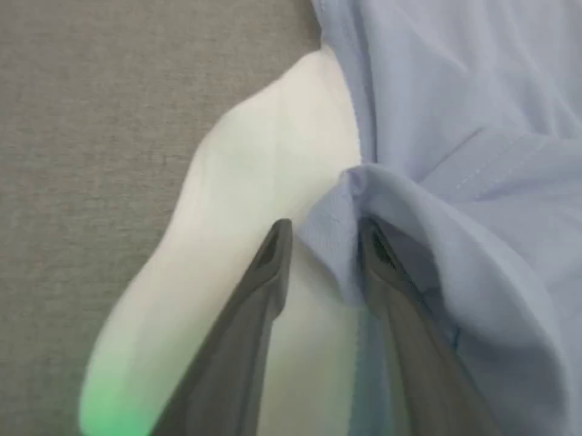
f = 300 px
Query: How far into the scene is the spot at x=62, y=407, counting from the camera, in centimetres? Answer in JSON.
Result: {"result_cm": 9.0}
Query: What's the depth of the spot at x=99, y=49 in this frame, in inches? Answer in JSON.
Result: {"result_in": 5.3}
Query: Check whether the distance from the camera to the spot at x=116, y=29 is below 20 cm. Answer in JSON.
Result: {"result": true}
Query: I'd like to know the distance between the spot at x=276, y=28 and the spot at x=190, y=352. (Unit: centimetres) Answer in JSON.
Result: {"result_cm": 14.8}
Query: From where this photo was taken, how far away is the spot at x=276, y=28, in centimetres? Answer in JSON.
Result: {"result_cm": 14.5}
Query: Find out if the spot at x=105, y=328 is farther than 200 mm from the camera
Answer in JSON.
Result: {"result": false}
